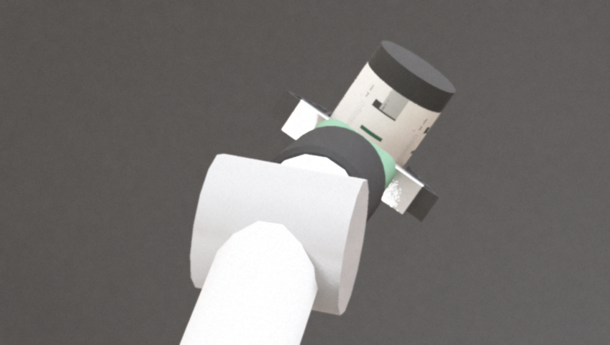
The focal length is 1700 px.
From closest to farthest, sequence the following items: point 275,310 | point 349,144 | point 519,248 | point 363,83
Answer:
point 275,310 → point 349,144 → point 363,83 → point 519,248

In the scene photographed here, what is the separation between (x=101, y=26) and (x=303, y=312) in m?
1.595

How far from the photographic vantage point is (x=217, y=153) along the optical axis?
2.184 metres

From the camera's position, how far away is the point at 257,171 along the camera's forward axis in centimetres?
80.2

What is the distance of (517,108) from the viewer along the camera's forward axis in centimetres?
221.4

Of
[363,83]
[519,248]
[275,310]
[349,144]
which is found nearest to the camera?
[275,310]

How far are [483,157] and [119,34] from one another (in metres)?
0.527

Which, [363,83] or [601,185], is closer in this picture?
[363,83]

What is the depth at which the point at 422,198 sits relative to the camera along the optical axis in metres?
1.005

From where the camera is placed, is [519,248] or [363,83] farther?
[519,248]

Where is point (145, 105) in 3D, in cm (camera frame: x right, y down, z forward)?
(-20.9, -8.8, 223.4)

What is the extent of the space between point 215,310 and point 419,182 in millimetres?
282

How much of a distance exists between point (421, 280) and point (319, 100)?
0.306 metres

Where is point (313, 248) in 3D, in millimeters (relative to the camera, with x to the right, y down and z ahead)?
(4, 35, 780)

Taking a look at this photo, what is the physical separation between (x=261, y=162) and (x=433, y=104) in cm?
23.4

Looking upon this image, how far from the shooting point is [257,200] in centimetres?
78.8

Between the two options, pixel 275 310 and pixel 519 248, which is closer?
pixel 275 310

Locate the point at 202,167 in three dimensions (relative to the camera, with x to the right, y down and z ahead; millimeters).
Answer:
(-131, -7, 2172)

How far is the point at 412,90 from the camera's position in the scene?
1012mm

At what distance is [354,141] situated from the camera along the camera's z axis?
3.005ft

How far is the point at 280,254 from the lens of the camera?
2.530ft

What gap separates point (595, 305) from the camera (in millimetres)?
2035

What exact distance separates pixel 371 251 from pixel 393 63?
1.088m
